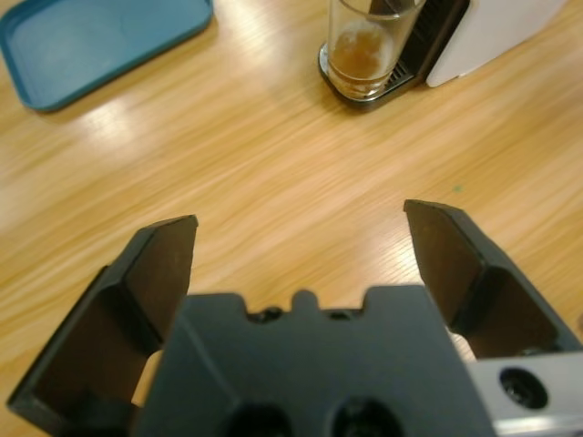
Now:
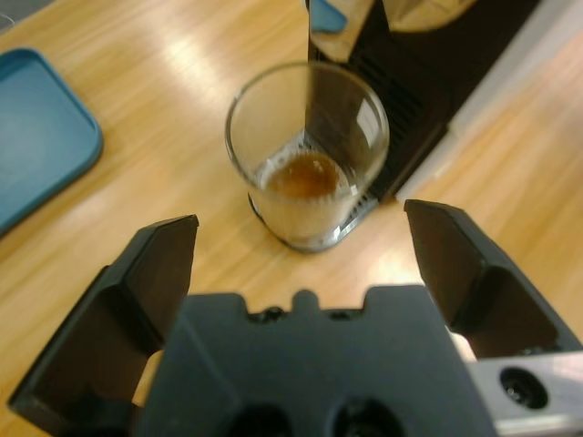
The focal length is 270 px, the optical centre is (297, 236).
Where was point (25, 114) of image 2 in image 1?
out of view
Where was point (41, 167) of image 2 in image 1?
[167, 24]
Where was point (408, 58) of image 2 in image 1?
out of view
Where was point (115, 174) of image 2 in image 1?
[220, 38]
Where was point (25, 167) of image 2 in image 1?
[155, 23]
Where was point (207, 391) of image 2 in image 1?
on the gripper
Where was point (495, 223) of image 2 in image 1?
[498, 118]
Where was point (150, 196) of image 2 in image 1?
[244, 57]
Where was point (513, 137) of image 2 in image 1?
[529, 61]
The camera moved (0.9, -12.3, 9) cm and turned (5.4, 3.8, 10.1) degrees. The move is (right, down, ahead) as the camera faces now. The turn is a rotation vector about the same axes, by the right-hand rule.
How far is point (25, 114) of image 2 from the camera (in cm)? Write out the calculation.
Match in image 1: out of view, so can't triangulate
Estimated depth ≈ 23.8 cm
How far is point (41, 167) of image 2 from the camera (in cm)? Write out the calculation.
Match in image 1: (167, 24)
Lens distortion: small
With the camera's turn undone = (167, 24) rotated by (-5.4, -3.8, -10.1) degrees = (121, 82)
Disparity in y = 82 - 167 = -85 px
Pixels from centre = 82 - 236 = -154 px
Depth = (focal length · move down - pixels from centre · move ahead) / disparity = (270 · (-12.3) - (-154) · 9) / (-85) = (-3321 - (-1386)) / (-85) = -1935 / (-85) = 22.8 cm
